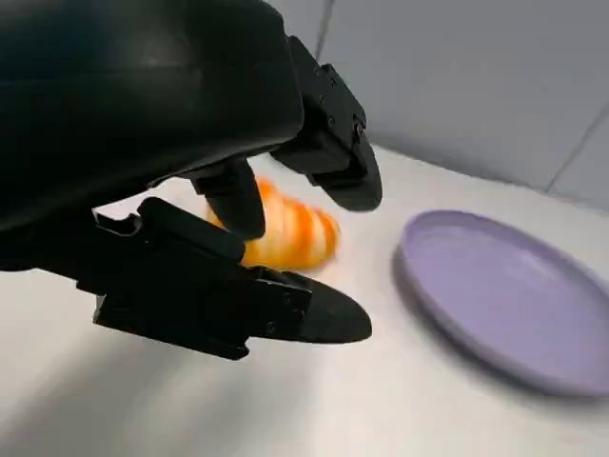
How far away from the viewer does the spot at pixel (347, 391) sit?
20.9 cm.

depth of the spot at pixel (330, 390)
20.7 cm.

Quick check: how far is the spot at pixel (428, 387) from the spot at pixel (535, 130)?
42.2 cm.

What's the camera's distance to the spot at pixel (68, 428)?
16.1 cm.

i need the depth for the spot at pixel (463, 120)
50.5 cm.

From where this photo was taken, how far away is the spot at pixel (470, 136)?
51.5 cm.

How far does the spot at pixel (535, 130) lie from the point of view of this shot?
49.5 cm.

